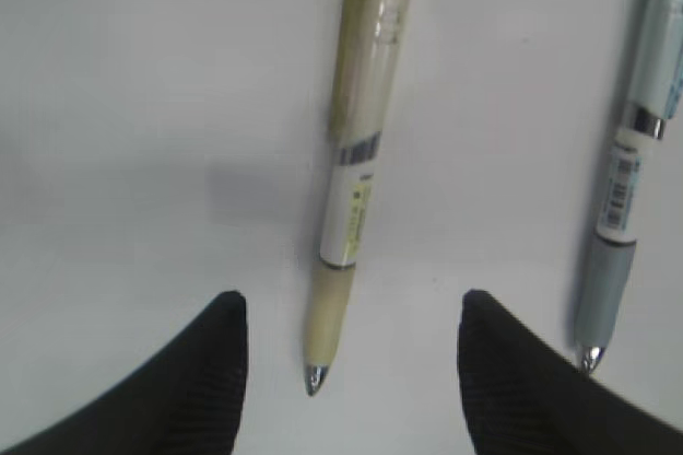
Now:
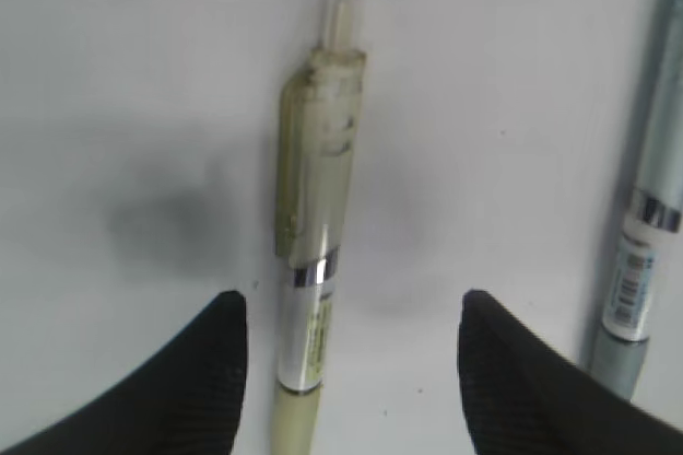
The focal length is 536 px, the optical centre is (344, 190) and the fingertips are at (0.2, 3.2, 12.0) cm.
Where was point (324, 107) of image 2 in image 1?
[379, 1]
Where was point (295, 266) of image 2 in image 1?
[342, 147]
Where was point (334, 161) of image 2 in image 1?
[384, 49]
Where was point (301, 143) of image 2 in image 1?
[358, 33]
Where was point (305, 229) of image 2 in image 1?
[354, 111]
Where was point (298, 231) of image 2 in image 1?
[349, 114]
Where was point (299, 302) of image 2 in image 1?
[343, 180]
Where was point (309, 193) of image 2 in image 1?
[361, 77]
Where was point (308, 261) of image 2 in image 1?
[354, 143]
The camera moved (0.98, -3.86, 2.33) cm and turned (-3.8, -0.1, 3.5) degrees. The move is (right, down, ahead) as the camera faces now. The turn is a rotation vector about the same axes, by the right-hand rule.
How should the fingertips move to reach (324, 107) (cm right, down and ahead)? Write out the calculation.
Match in image 1: (379, 1)
Lens distortion: small
With the camera's turn undone = (379, 1) rotated by (3.8, 0.1, -3.5) degrees = (368, -42)
Parallax in y = -42 - 107 = -149 px
Pixels from centre = -42 - 190 = -232 px
Depth = (focal length * move down - pixels from centre * move ahead) / parallax = (536 * (-3.86) - (-232) * 2.33) / (-149) = (-2068.96 - (-540.56)) / (-149) = -1528.4 / (-149) = 10.3 cm
Right of the camera = (x - centre x) * depth / focal length = (324 - 344) * 10.3 / 536 = -0.4 cm
Down from the camera = (y - centre y) * depth / focal length = (107 - 190) * 10.3 / 536 = -1.6 cm
From the fingertips = (right, down, depth) - fingertips = (-0.4, -1.6, 10.3) - (0.2, 3.2, 12.0) = (-0.6, -4.8, -1.7) cm
Would the fingertips close on that exact spot? no
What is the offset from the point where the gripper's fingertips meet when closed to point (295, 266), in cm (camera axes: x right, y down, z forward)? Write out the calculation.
Match in image 1: (342, 147)
Lens distortion: small
With the camera's turn undone = (342, 147) rotated by (3.8, 0.1, -3.5) degrees = (339, 111)
Parallax in y = 111 - 266 = -155 px
Pixels from centre = 111 - 190 = -79 px
Depth = (focal length * move down - pixels from centre * move ahead) / parallax = (536 * (-3.86) - (-79) * 2.33) / (-155) = (-2068.96 - (-184.07)) / (-155) = -1884.89 / (-155) = 12.2 cm
Right of the camera = (x - centre x) * depth / focal length = (295 - 344) * 12.2 / 536 = -1.1 cm
Down from the camera = (y - centre y) * depth / focal length = (266 - 190) * 12.2 / 536 = 1.7 cm
From the fingertips = (right, down, depth) - fingertips = (-1.1, 1.7, 12.2) - (0.2, 3.2, 12.0) = (-1.3, -1.5, 0.2) cm
Would the fingertips close on that exact spot? maybe
